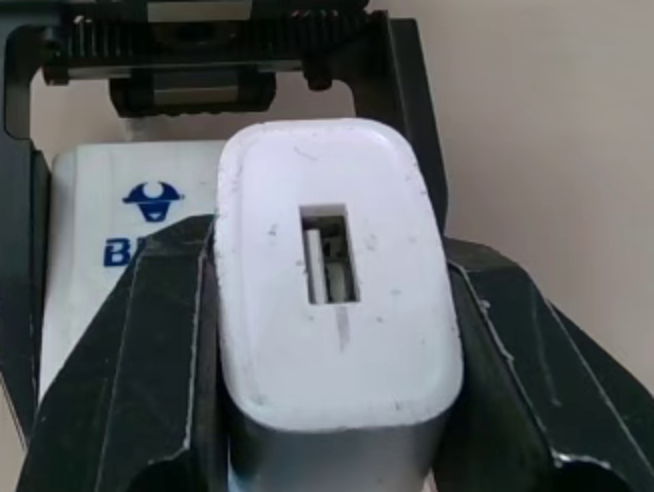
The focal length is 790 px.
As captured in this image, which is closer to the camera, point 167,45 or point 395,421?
point 395,421

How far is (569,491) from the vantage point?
6.5 centimetres

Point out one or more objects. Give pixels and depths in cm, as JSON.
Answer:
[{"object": "white charger", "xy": [337, 289], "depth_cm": 8.2}]

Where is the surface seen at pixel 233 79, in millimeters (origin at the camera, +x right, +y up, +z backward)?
(-20, 35, -164)

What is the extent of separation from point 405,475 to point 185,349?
0.03 metres

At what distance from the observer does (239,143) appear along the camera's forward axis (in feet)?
0.29

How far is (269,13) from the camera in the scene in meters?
0.14

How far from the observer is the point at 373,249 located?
0.08 metres

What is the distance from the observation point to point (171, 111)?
17.2cm

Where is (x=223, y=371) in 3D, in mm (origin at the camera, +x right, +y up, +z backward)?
(-10, -11, -74)

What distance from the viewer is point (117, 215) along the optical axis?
13.5 cm

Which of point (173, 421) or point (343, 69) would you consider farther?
point (343, 69)

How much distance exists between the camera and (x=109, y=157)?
141mm

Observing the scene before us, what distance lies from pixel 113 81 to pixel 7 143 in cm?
4.2

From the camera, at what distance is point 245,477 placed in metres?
0.08

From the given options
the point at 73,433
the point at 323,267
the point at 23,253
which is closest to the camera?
the point at 73,433

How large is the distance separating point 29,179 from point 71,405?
76 mm
